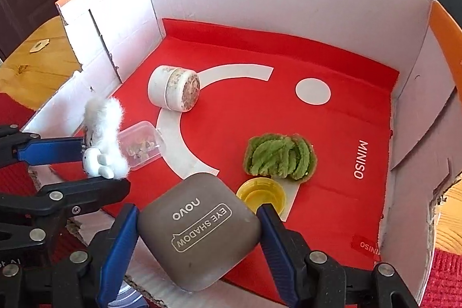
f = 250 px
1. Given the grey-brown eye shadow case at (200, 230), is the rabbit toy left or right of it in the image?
left
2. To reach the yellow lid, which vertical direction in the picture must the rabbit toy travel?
down
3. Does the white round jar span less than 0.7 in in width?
No.
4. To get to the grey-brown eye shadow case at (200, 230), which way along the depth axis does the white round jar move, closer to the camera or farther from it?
closer
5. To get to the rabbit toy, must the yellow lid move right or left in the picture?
left
